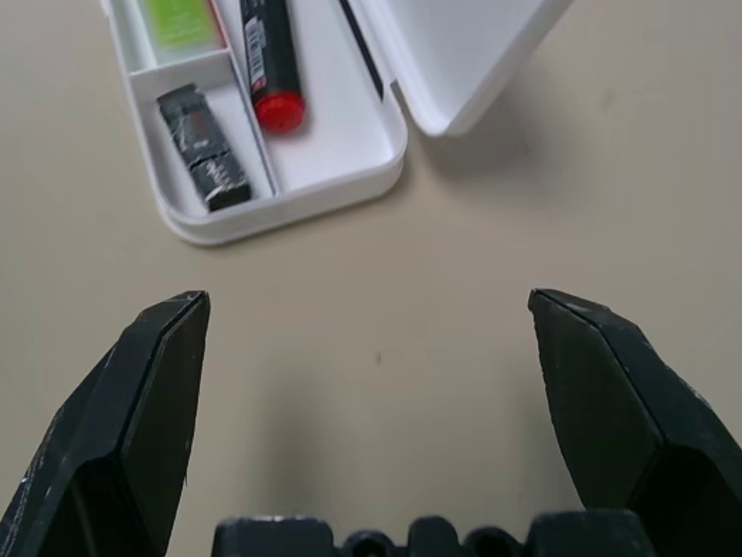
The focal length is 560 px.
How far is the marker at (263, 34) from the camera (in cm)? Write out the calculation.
Physical size ≈ 1.7 cm
Opposite edges: (245, 38), (291, 30)
Size in the image = √((291 - 245)² + (38 - 30)²) = 47 px
Distance from the camera = focal length × physical size / size in the image = 560 × 1.7 / 47 = 20.3 cm
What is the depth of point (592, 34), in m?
0.221
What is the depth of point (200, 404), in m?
0.170
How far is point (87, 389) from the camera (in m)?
0.084
